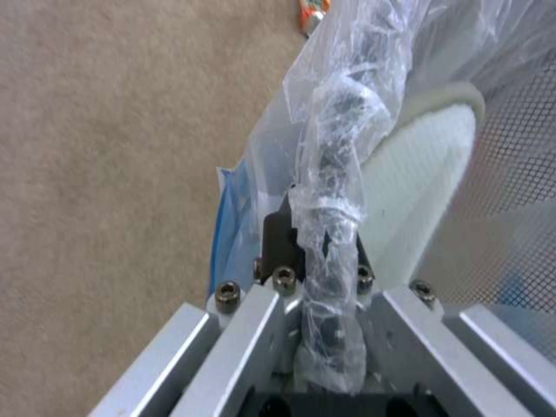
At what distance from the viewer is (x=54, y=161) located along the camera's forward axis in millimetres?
318

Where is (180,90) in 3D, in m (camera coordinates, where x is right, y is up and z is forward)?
(-0.138, 0.130, 0.399)

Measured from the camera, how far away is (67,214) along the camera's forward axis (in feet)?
1.020

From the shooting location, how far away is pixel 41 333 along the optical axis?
27.9 cm

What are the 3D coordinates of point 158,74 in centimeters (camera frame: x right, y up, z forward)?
(-16.7, 14.4, 39.1)

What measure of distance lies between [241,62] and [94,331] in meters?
0.344

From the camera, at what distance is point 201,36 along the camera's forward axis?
1.421 feet

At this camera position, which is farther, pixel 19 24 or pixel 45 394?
pixel 19 24

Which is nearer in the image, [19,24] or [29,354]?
[29,354]

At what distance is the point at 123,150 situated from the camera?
1.147ft

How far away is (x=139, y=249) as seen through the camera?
0.332m

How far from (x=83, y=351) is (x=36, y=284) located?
7.1cm

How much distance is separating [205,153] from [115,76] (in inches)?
5.38

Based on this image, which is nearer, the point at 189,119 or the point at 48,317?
the point at 48,317

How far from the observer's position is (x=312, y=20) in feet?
1.662

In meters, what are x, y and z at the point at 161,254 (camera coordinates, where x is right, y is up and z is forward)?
(-0.141, -0.039, 0.340)

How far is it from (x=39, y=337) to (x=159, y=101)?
0.245 m

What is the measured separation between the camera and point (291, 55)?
19.60 inches

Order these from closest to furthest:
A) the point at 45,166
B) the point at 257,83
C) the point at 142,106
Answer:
the point at 45,166
the point at 142,106
the point at 257,83

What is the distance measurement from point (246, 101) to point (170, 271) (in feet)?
0.734

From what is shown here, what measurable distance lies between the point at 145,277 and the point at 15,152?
0.565 ft

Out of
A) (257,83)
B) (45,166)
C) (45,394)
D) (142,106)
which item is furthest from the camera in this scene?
(257,83)

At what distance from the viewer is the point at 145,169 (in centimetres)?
35.5
